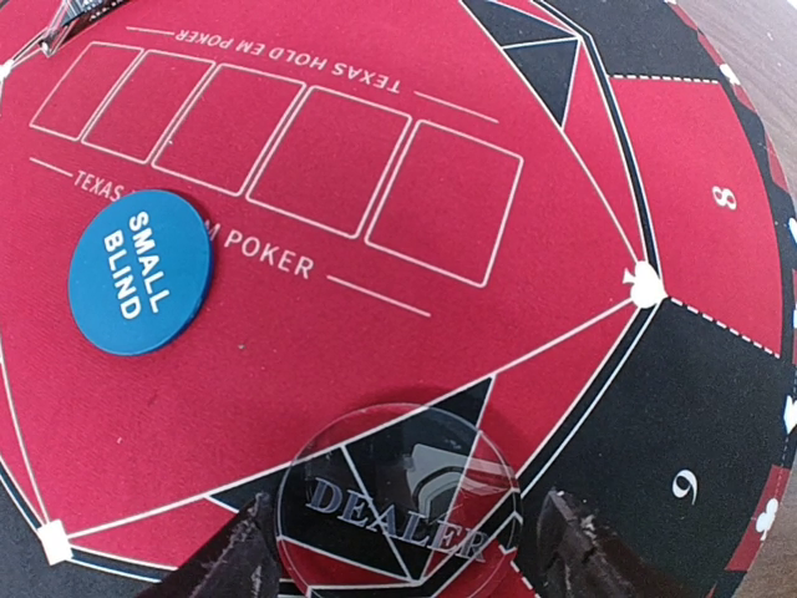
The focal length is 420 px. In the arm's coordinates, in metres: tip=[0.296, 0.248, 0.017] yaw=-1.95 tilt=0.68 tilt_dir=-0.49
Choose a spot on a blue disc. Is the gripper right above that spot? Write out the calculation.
Blue disc: at (142, 261)
Spot straight below the gripper: (410, 520)
Error right in the image ~ -0.075 m
Error up in the image ~ 0.066 m
Image right, in the arm's axes = (cos(yaw), sin(yaw)) = (cos(-1.95), sin(-1.95)) = (-0.370, -0.929)
Image up, in the arm's axes = (-sin(yaw), cos(yaw)) = (0.929, -0.370)
Move = error right * image right + error up * image up = -0.075 * (-0.370, -0.929) + 0.066 * (0.929, -0.370) = (0.089, 0.045) m
Goal = tip + move = (0.296, 0.248) + (0.089, 0.045) = (0.385, 0.293) m
Distance to move = sqrt(0.089**2 + 0.045**2) = 0.100 m
Lined up (within 0.02 m)? 0.100 >= 0.02, so no
